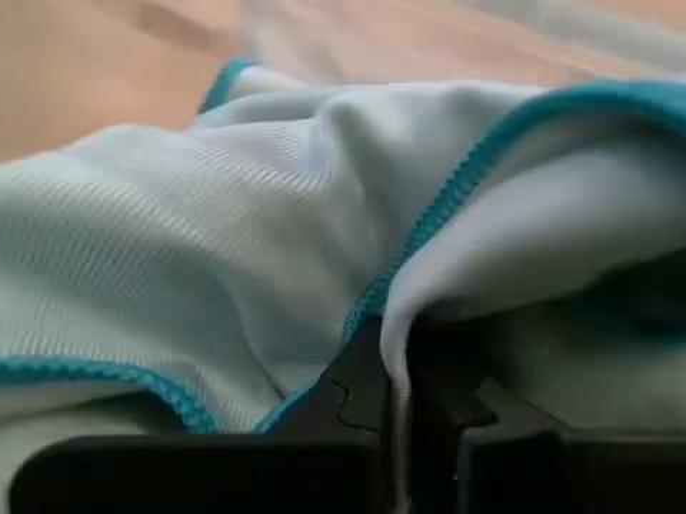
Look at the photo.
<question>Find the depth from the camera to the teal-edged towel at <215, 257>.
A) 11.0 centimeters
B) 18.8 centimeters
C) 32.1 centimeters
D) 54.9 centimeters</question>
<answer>A) 11.0 centimeters</answer>
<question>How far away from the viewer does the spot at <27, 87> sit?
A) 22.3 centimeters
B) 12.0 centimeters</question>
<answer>A) 22.3 centimeters</answer>
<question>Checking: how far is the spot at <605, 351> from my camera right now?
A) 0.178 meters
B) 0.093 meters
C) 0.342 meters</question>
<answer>B) 0.093 meters</answer>
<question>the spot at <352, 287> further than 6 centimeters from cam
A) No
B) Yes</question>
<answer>B) Yes</answer>
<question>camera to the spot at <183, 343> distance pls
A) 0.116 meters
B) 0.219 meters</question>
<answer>A) 0.116 meters</answer>
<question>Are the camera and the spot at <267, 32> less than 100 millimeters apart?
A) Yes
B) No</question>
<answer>B) No</answer>
